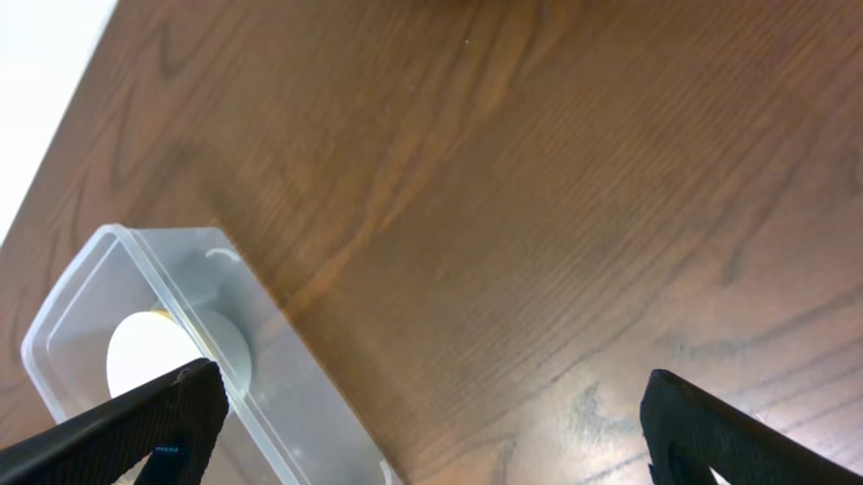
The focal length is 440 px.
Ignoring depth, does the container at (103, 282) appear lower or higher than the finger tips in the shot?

Higher.

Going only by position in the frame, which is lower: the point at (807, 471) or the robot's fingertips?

The point at (807, 471).

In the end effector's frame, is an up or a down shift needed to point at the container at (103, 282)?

Down.

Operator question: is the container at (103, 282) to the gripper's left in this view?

Yes.

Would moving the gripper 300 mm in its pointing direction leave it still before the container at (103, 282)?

No.

